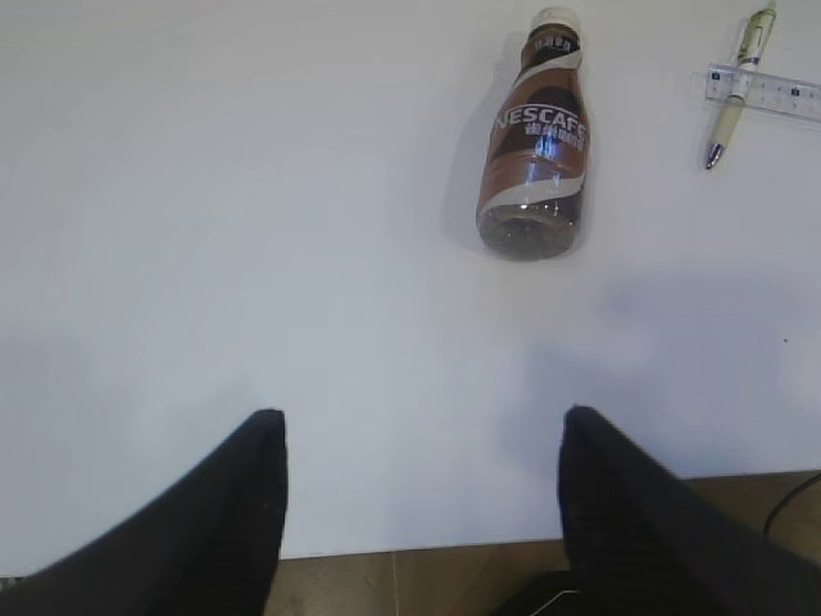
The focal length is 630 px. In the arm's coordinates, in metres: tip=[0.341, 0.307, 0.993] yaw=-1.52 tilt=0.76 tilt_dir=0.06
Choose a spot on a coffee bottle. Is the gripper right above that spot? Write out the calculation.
Coffee bottle: at (529, 211)
Where the gripper would land: (420, 513)
Offset right in the image ≈ 0.056 m
Offset up in the image ≈ 0.146 m
Image right, in the arm's axes = (cos(yaw), sin(yaw)) = (cos(-1.52), sin(-1.52)) = (0.051, -0.999)
Image up, in the arm's axes = (-sin(yaw), cos(yaw)) = (0.999, 0.051)
Move = offset right · image right + offset up · image up = 0.056 · (0.051, -0.999) + 0.146 · (0.999, 0.051) = (0.149, -0.048) m
Target = tip + move = (0.341, 0.307) + (0.149, -0.048) = (0.490, 0.259) m
Distance to move = √(0.149² + (-0.048)²) = 0.157 m
Lined up (within 0.02 m)? 0.157 ≥ 0.02, so no
